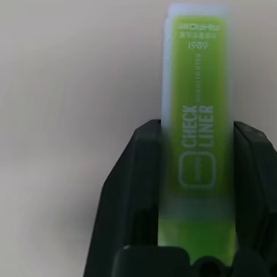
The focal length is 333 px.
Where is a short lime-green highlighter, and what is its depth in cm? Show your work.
Pixel: (196, 144)
Endpoints: (163, 135), (232, 135)
Size in pixels = 232 − 163 = 69 px
Physical size ≈ 2.1 cm
Distance from the camera = focal length × physical size / size in pixels = 333 × 2.1 / 69 = 10.1 cm
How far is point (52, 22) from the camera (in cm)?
13.2
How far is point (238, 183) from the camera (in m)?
0.096
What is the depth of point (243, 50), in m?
0.125
